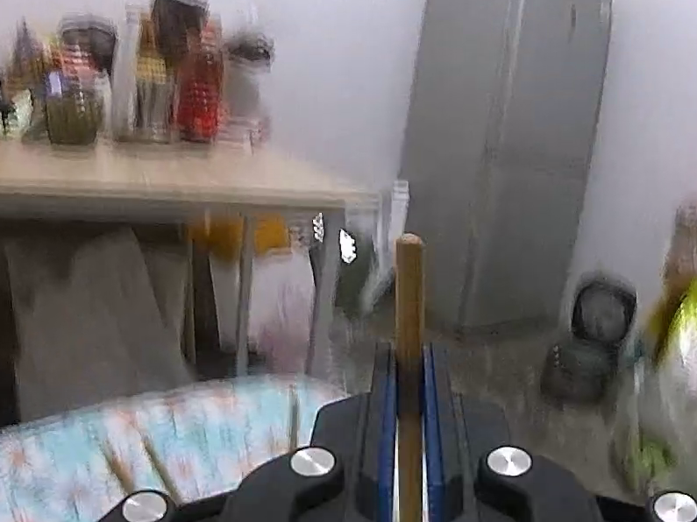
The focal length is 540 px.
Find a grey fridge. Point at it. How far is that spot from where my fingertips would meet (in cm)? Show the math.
Where the fingertips would meet: at (409, 366), depth: about 13.1 cm
Grey fridge: at (516, 27), depth: about 191.6 cm
Forward = object depth - fingertip depth = 191.6 - 13.1 = 178.5 cm
Right of the fingertips: about 40.2 cm
Down from the fingertips: about -78.8 cm
Total distance = sqrt(forward^2 + right^2 + down^2) = sqrt(178.5^2 + 40.2^2 + (-78.8)^2) = 199.2 cm
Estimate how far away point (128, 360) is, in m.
1.282
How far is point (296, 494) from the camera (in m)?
0.070
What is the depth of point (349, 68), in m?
2.307
